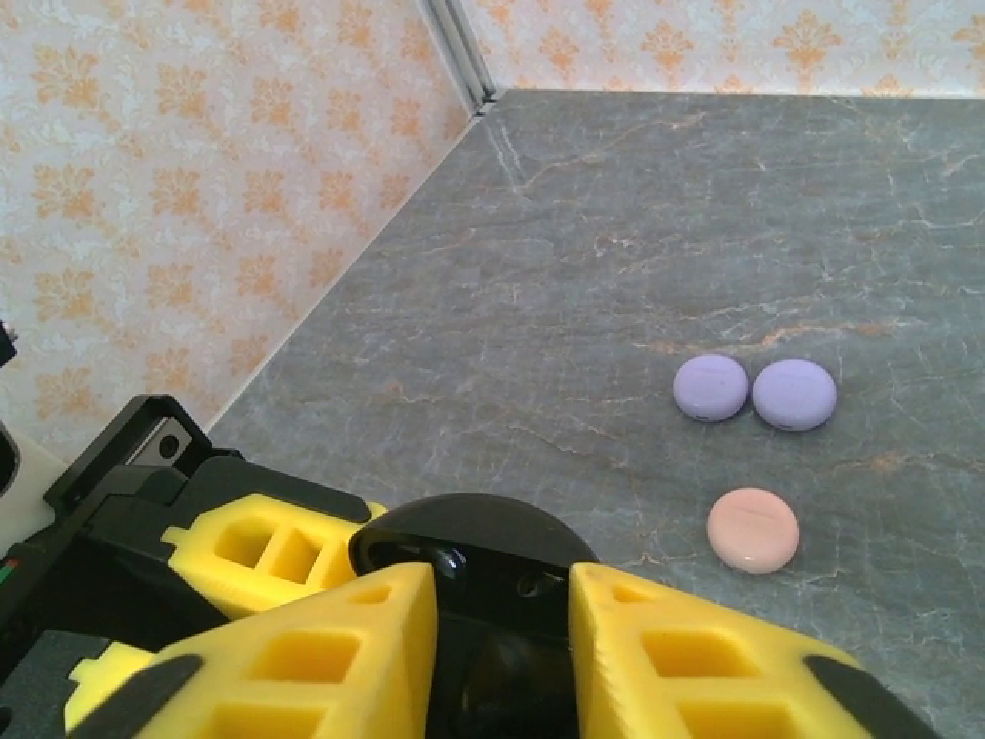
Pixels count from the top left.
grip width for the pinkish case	4.9 cm.
